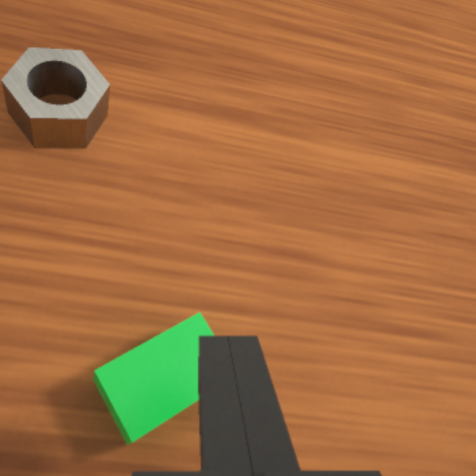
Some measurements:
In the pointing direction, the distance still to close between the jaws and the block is 2.7 cm.
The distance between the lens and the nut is 21.3 cm.
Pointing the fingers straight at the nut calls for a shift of 6.9 cm to the left and 8.1 cm up.
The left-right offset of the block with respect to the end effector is 2.2 cm to the left.
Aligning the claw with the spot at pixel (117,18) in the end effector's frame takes 4.9 cm to the left and 11.7 cm up.
